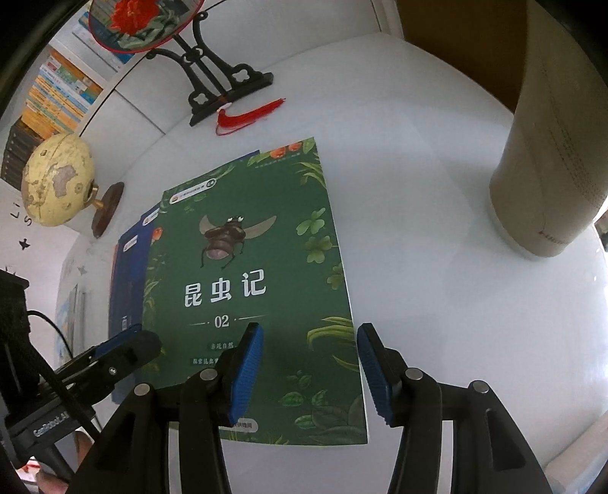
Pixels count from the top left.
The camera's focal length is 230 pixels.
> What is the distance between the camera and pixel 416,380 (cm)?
6.8
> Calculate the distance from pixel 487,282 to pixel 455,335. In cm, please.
3.7
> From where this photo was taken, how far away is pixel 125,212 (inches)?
12.3
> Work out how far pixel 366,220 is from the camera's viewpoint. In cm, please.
14.4
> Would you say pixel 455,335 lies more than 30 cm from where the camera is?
no
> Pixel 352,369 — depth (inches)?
4.3
